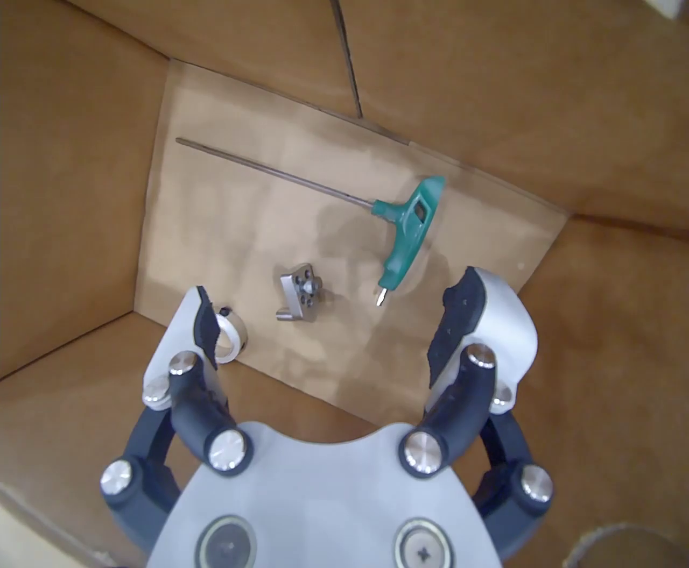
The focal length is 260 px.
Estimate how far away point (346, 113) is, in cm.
15.6
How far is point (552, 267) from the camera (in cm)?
15.0
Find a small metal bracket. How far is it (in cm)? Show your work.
Location: (300, 293)
Opposite edges: (296, 321), (302, 264)
Size in the image = √((302 - 296)² + (321 - 264)²) = 57 px
Physical size ≈ 3.9 cm
Distance from the camera = focal length · physical size / size in the image = 260 · 3.9 / 57 = 17.8 cm
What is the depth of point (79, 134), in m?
0.140
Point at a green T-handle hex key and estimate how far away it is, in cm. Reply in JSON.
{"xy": [408, 231], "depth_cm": 15.7}
